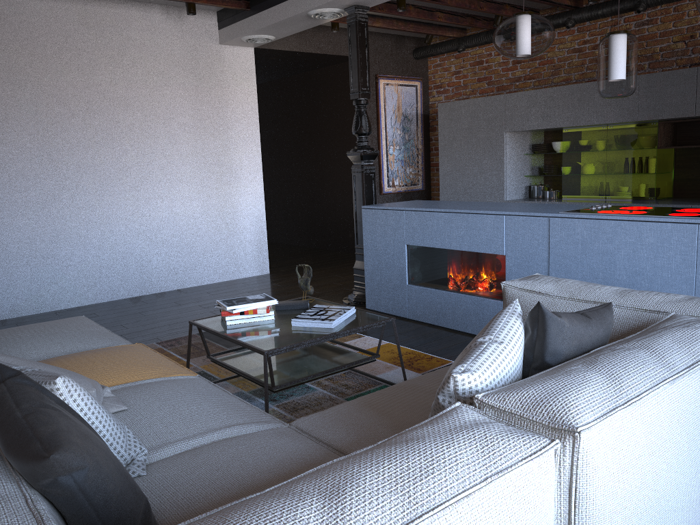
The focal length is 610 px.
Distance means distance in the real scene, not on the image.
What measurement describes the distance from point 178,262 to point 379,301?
2.40 m

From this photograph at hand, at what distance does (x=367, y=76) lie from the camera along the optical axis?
16.1 feet

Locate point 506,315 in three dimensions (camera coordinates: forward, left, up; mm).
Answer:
(1709, -440, -138)

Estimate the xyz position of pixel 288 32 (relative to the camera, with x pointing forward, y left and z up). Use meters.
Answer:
(5.71, 0.58, 2.21)

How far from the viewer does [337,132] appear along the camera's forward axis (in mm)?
7887

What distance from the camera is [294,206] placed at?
8919 mm

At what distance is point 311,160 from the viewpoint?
8427 millimetres

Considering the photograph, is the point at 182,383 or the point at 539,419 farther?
the point at 182,383

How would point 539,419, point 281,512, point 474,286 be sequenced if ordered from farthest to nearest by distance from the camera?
point 474,286
point 539,419
point 281,512

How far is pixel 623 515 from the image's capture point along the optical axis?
1.27 meters

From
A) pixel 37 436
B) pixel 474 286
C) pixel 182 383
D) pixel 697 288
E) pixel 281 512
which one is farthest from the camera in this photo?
pixel 474 286

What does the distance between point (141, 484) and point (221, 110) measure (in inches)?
205

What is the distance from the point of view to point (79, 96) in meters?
5.36

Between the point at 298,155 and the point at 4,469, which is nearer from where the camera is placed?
the point at 4,469

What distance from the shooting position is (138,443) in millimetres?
1640

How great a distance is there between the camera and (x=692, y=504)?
1448 mm

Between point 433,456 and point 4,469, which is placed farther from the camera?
point 4,469

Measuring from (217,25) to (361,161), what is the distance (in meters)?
2.40

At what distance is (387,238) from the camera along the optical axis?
4.57 meters

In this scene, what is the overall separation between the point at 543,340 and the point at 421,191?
21.7ft

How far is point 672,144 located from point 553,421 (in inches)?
209

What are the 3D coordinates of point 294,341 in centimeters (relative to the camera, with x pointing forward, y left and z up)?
(270, 25, -33)

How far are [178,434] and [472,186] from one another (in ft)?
18.1
